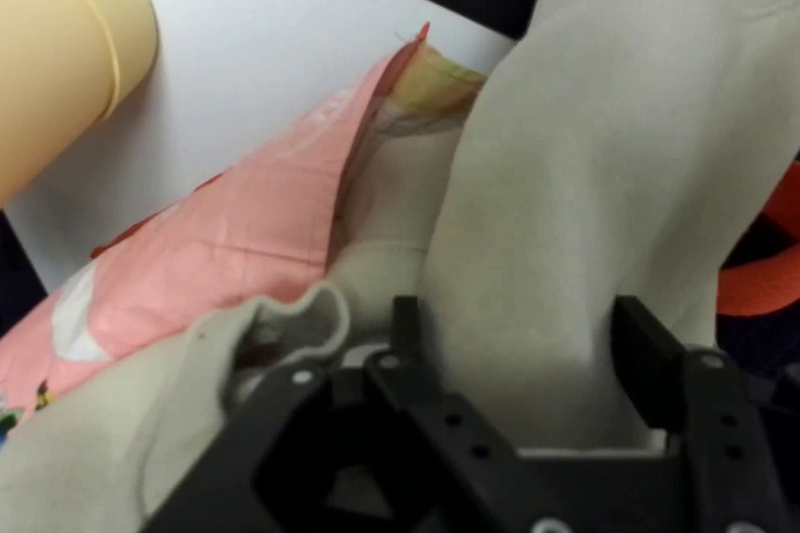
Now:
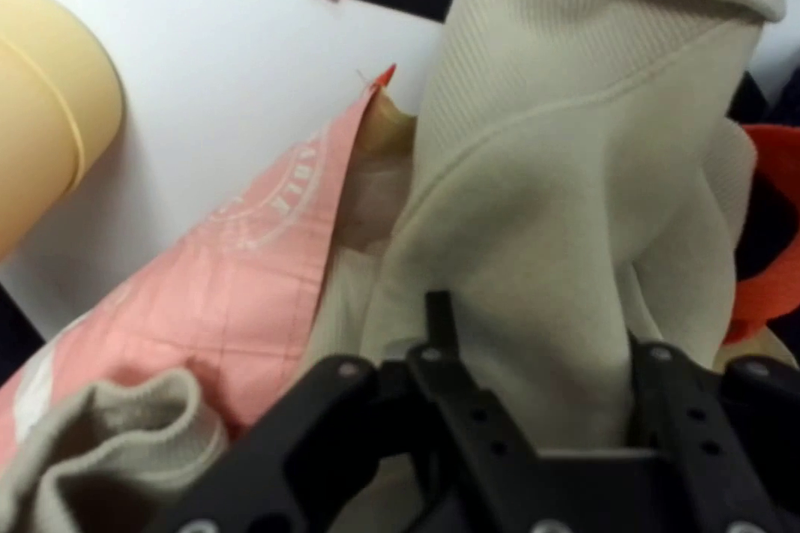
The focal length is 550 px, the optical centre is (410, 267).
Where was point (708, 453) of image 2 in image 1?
on the gripper
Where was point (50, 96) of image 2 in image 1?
[97, 24]
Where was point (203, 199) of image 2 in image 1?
[220, 149]
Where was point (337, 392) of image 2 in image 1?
on the gripper
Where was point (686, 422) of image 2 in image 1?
on the gripper
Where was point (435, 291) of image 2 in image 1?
moved
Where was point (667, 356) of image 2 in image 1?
on the gripper
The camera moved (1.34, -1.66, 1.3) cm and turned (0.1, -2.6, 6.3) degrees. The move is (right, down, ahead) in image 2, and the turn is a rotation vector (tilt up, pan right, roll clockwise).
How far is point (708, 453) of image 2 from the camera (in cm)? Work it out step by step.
Same point in image 1: it moves with the camera, so can't triangulate
Estimated depth ~ 8.8 cm
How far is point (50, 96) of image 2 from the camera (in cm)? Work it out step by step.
Same point in image 1: (97, 24)
Lens distortion: small
Without the rotation = (97, 24) rotated by (-0.1, 2.6, -6.3) degrees = (106, 65)
Disparity in x = 106 - 50 = 56 px
Pixels from centre = 106 - 410 = -304 px
Depth = (focal length * move right - pixels from centre * move ahead) / disparity = (550 * 1.34 - (-304) * 1.3) / 56 = (737 - (-395.2)) / 56 = 1132.2 / 56 = 20.2 cm
